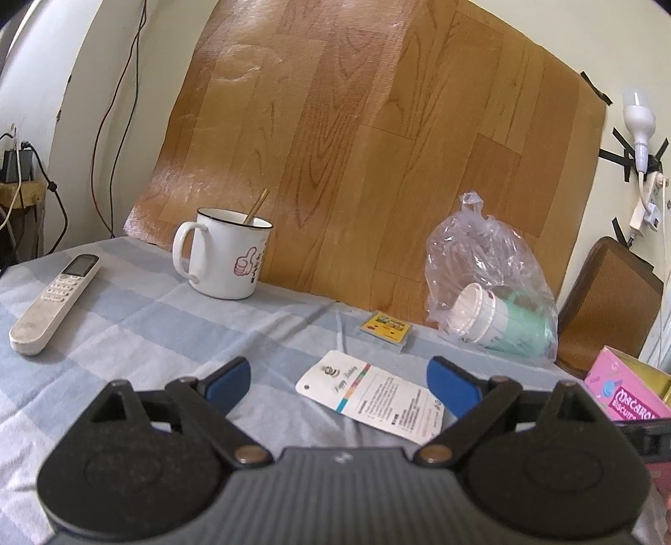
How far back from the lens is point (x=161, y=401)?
80 mm, roughly.

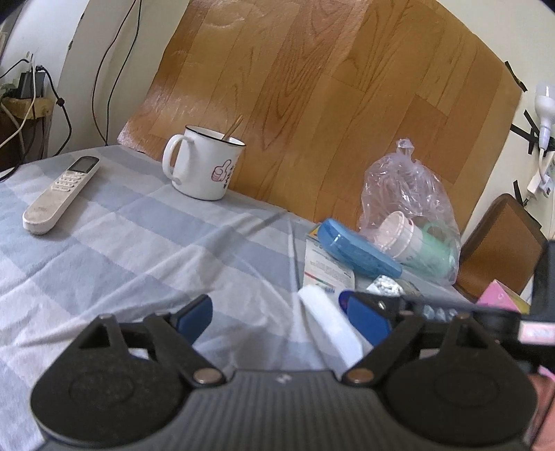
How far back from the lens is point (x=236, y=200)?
389 mm, roughly.

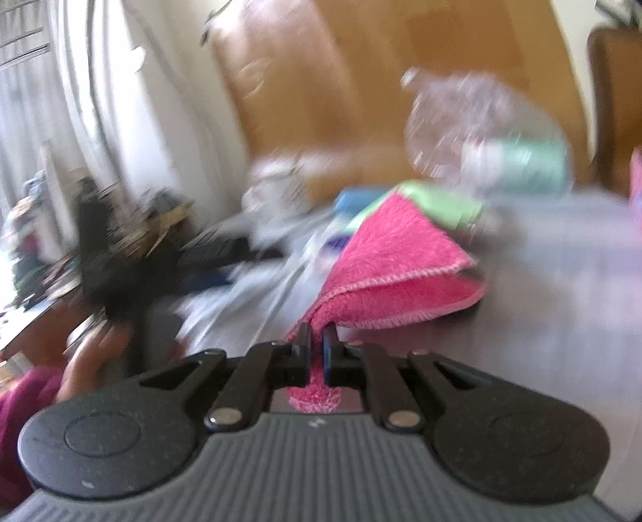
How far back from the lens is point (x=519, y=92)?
355 mm, roughly.

